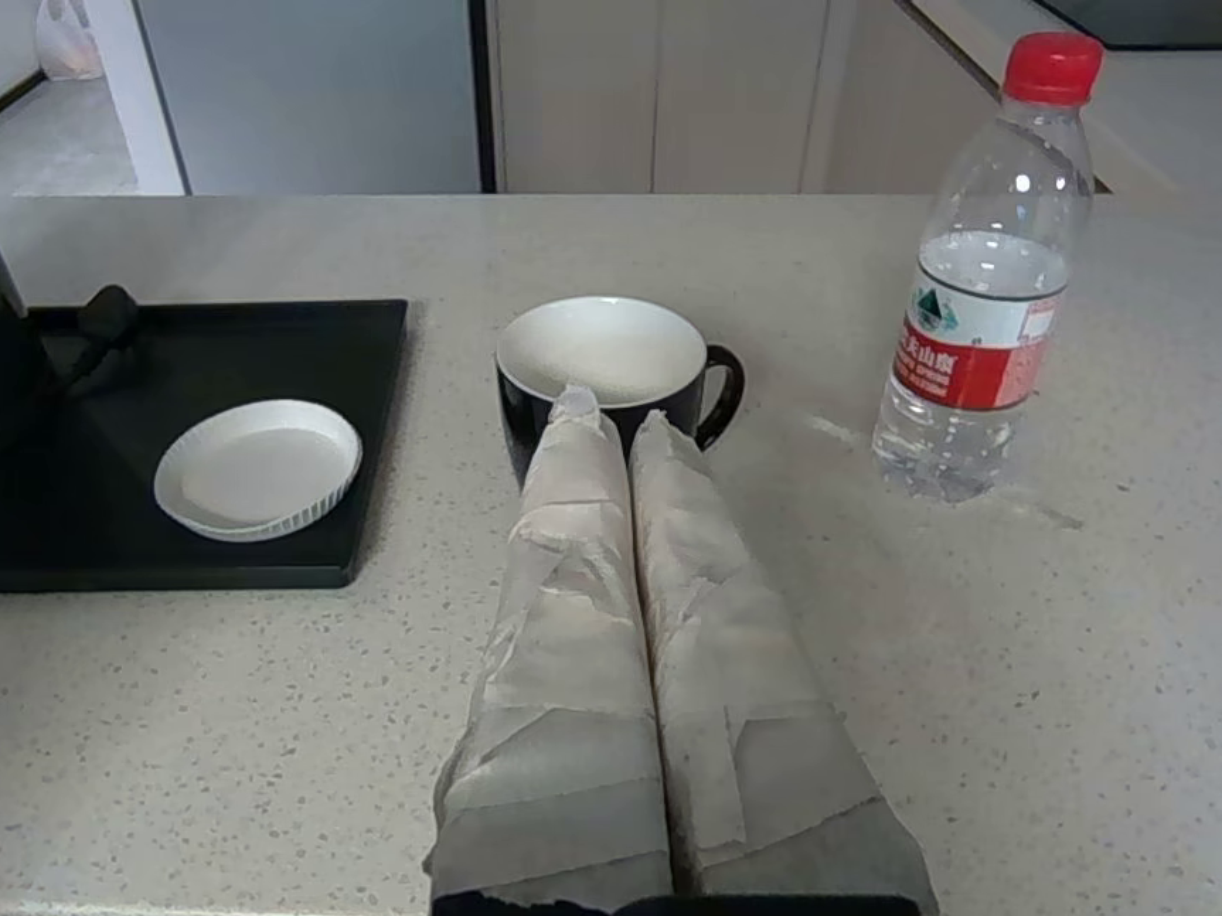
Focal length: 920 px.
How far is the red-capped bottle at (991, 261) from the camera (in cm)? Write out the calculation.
Physical size ≈ 6.3 cm
Edges: (920, 240), (1068, 284)
Apparent size = √((1068 − 920)² + (284 − 240)²) = 154 px
Distance from the camera = focal length × physical size / apparent size = 920 × 6.3 / 154 = 37.6 cm
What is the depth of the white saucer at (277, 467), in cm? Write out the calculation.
Physical size ≈ 10.5 cm
Edges: (154, 498), (363, 446)
Apparent size = √((363 − 154)² + (498 − 446)²) = 215 px
Distance from the camera = focal length × physical size / apparent size = 920 × 10.5 / 215 = 44.9 cm
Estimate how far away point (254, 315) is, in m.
0.579
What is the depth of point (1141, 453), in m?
0.476
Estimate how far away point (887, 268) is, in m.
0.615
